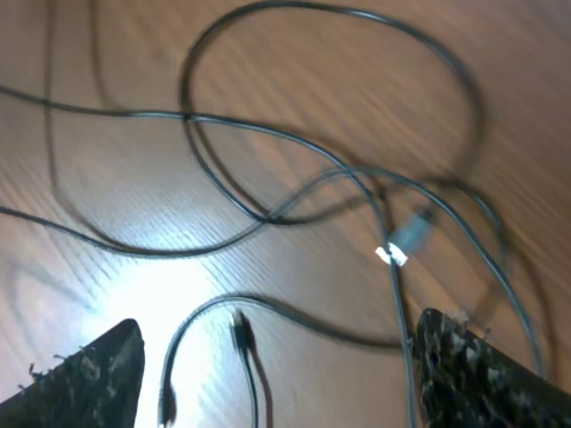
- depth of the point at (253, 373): 0.29 m
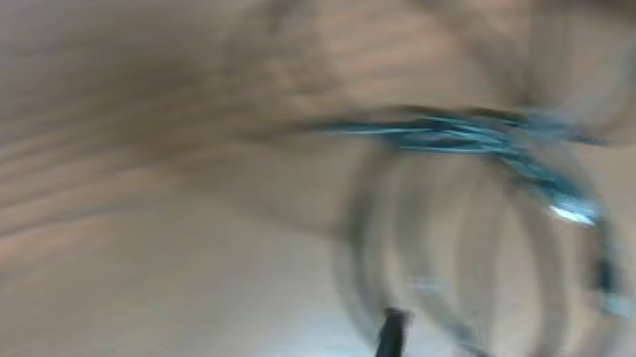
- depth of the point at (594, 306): 0.30 m
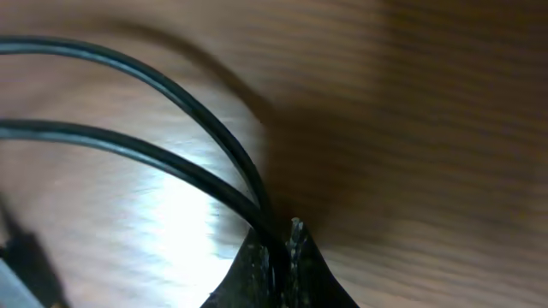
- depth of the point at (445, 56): 0.08 m
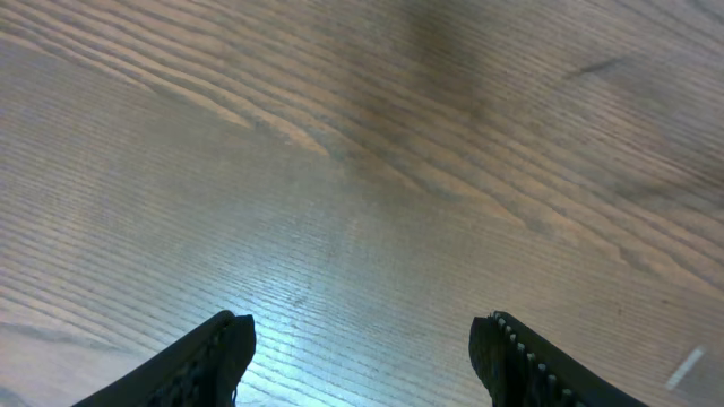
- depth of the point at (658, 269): 0.29 m
